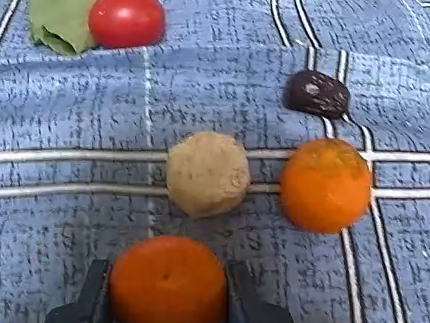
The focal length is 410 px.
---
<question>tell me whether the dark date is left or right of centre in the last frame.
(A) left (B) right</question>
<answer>(B) right</answer>
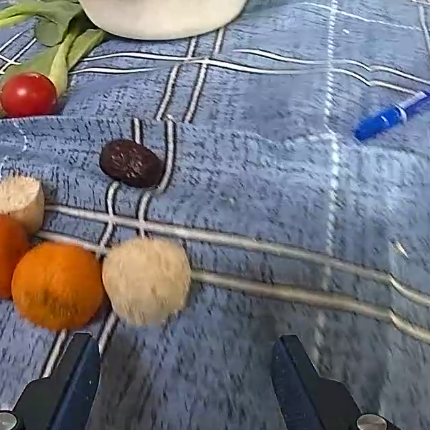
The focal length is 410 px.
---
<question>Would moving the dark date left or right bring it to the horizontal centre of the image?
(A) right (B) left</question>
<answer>(A) right</answer>
